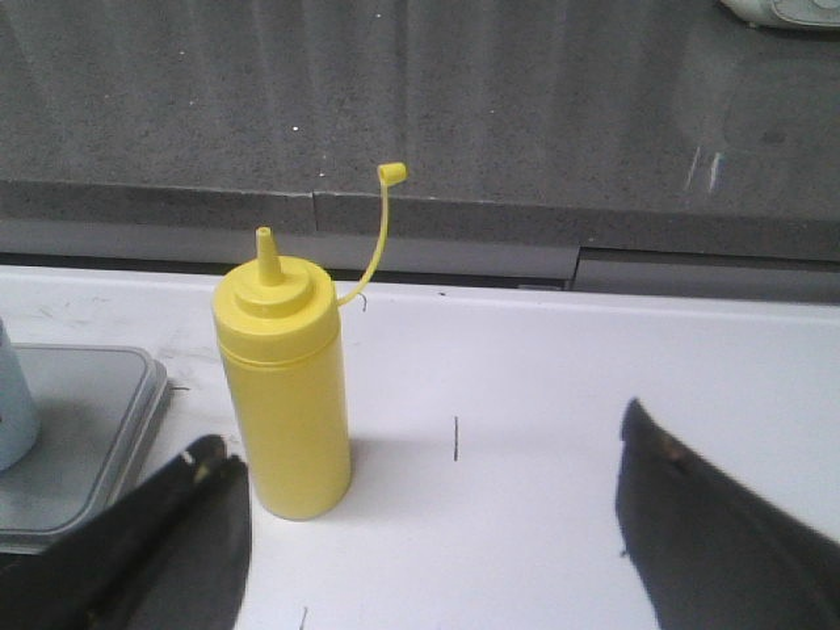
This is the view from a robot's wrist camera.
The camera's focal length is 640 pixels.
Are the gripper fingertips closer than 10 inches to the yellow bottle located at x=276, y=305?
yep
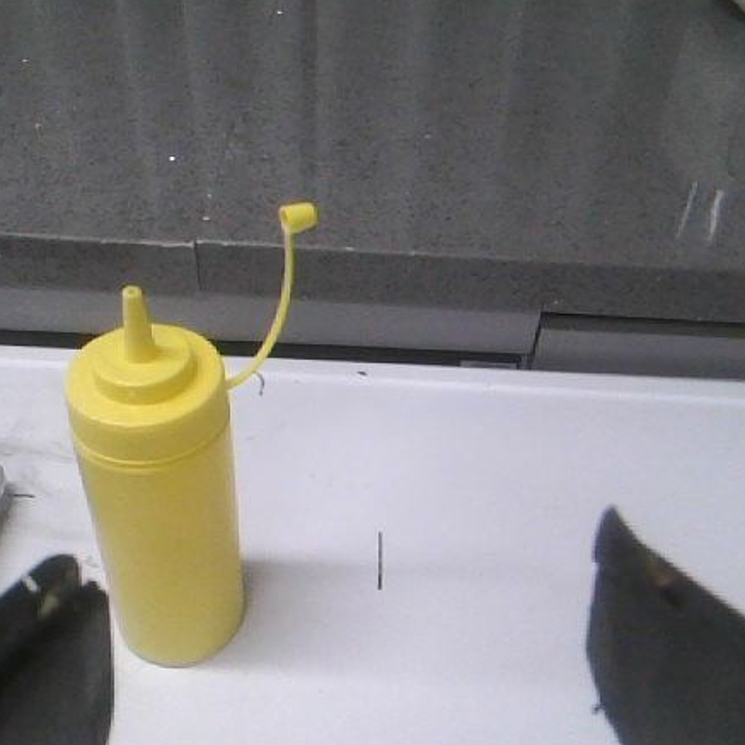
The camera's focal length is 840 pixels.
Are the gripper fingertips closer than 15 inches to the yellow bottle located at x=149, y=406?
yep
